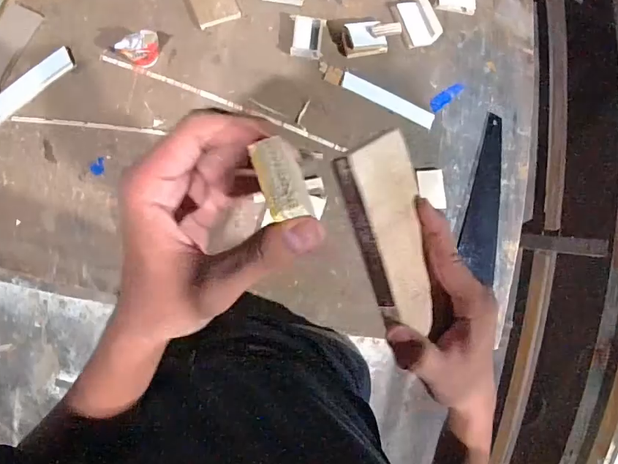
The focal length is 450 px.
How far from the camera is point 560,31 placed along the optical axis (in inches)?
50.95

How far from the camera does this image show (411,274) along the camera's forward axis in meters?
0.290

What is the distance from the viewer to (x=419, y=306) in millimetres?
295

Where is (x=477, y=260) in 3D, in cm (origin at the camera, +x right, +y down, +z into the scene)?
(27.7, 4.7, 70.6)

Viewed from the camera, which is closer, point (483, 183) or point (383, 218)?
point (383, 218)

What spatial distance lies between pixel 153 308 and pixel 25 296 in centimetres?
130.4

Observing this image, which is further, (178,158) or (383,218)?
(383,218)

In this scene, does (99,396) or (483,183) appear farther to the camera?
(483,183)

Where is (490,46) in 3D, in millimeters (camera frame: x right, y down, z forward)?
(327, -325, 712)

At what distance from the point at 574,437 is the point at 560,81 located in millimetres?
1133

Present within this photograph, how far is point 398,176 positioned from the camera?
288mm

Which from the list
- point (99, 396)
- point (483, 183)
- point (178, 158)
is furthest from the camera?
point (483, 183)

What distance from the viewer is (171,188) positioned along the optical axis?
0.221 m

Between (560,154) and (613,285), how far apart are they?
1.804 feet

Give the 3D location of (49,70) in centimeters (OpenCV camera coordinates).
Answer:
(-40.4, -25.5, 59.4)

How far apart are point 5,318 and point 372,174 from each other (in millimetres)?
1443

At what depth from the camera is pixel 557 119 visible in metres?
1.363

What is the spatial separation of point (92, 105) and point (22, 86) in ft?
0.422

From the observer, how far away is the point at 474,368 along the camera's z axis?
29.2 centimetres

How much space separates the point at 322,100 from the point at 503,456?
4.477ft

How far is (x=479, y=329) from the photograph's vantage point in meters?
0.290

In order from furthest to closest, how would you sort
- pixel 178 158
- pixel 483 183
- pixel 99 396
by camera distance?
1. pixel 483 183
2. pixel 99 396
3. pixel 178 158

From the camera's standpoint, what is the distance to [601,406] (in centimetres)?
88.3
